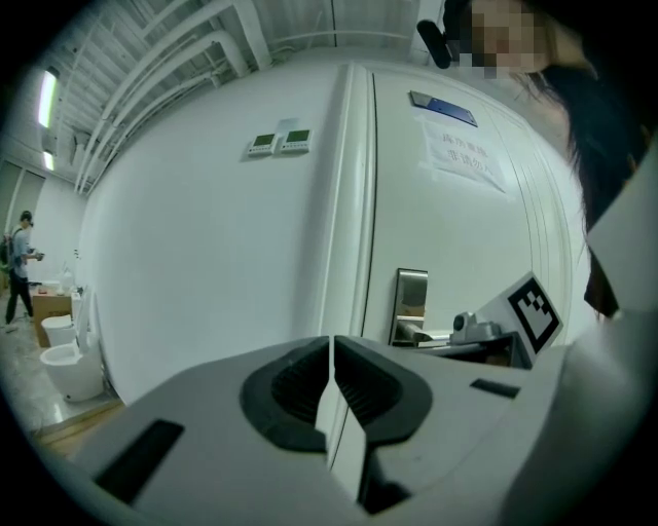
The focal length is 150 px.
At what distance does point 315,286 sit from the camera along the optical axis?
31.4 centimetres

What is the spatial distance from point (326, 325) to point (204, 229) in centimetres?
42.8

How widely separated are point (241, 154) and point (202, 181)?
163 millimetres

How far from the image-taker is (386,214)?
333mm

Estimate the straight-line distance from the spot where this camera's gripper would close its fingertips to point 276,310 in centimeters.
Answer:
26.2

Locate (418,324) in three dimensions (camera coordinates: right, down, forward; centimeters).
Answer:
(19.0, 13.3, 29.1)

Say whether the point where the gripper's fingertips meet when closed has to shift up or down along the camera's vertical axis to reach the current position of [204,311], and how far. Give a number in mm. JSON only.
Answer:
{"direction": "down", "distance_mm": 84}

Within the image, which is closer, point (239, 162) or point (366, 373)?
point (366, 373)

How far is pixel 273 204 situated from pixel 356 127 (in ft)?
1.039

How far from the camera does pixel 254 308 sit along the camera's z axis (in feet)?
1.101

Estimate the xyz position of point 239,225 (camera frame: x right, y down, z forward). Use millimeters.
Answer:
(-235, -95, 363)

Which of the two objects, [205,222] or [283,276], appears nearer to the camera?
[283,276]

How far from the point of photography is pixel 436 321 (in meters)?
0.297

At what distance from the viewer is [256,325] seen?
33.1cm

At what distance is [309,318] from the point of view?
1.033 feet

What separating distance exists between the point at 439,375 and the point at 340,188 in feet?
1.157

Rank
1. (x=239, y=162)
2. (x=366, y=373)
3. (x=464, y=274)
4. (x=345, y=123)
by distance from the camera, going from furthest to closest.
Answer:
(x=239, y=162), (x=345, y=123), (x=464, y=274), (x=366, y=373)

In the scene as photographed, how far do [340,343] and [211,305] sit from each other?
1.358 ft

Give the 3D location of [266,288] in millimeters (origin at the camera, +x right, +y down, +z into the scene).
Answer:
(-144, 60, 339)

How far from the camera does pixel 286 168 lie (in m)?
0.371

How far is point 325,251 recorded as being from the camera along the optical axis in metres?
0.310

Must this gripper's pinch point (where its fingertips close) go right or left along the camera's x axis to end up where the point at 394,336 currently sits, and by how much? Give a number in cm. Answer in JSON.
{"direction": "right", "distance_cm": 12.8}

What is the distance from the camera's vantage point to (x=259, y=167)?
380 mm

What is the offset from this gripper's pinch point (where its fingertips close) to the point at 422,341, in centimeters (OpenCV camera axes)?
(16.0, 9.2, 13.0)

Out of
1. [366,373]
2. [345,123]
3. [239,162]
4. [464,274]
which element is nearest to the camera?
[366,373]

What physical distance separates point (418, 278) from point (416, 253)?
0.057 metres
